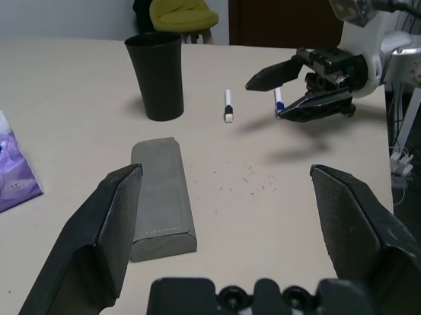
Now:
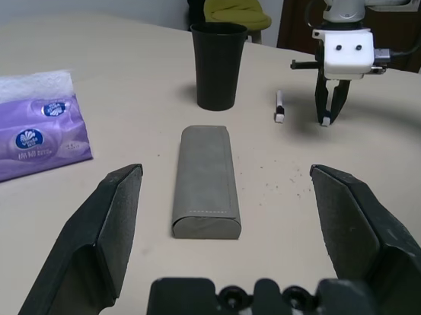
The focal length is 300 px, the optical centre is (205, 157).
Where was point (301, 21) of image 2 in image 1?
[248, 13]
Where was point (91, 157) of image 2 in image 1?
[41, 193]
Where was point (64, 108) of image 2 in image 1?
[0, 148]
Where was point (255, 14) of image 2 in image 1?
[201, 12]
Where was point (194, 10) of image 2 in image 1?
[140, 17]
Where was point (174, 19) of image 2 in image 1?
[123, 29]
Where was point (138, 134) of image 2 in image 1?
[89, 159]
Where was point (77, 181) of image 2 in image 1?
[27, 221]
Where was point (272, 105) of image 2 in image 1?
[223, 105]
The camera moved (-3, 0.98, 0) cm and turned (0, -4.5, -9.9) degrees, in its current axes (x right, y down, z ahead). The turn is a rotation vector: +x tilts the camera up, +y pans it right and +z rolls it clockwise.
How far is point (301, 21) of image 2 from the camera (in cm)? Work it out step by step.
Match in image 1: (248, 13)
Lens distortion: small
Without the rotation = (248, 13) rotated by (0, 4.5, 9.9) degrees = (297, 22)
Parallax in x = 297 - 301 = -4 px, too small to triangulate
Depth ≈ 217.3 cm
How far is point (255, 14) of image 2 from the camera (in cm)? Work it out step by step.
Match in image 1: (201, 12)
Lens distortion: small
Without the rotation = (201, 12) rotated by (0, 4.5, 9.9) degrees = (250, 15)
Parallax in x = 250 - 255 = -5 px, too small to triangulate
Depth ≈ 181.7 cm
